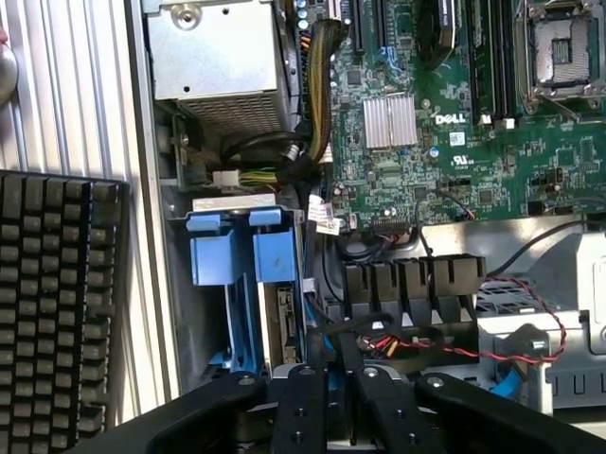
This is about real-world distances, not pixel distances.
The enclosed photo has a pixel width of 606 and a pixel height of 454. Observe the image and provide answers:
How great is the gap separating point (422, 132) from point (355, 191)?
0.079 meters

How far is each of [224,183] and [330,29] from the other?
0.127 meters

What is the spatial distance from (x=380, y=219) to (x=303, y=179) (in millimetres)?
95

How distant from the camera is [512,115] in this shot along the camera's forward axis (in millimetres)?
315

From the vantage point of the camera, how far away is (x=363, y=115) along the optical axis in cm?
32.9

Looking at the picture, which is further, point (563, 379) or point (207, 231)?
point (563, 379)

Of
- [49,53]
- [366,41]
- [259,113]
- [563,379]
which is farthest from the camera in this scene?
[49,53]

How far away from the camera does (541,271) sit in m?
0.294

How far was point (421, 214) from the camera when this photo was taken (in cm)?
33.6

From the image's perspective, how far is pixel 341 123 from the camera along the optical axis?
33.2 centimetres

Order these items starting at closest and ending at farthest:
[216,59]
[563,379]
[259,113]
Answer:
[216,59], [259,113], [563,379]

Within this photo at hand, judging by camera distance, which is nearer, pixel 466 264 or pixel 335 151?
pixel 466 264

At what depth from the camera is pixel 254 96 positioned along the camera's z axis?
0.193 meters

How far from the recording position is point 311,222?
276mm

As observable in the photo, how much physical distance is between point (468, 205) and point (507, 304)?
94 millimetres

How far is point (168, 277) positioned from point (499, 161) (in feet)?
0.972

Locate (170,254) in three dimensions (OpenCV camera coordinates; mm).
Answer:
(-69, 13, 197)

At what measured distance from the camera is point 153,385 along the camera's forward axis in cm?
37.6

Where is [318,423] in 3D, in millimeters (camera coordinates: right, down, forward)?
(3, 41, 80)

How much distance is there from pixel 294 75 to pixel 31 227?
27.0 centimetres

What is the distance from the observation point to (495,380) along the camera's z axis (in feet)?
0.850

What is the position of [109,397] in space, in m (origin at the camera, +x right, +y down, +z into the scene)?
(-0.185, 0.160, 0.354)

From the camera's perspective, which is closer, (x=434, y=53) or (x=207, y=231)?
(x=207, y=231)
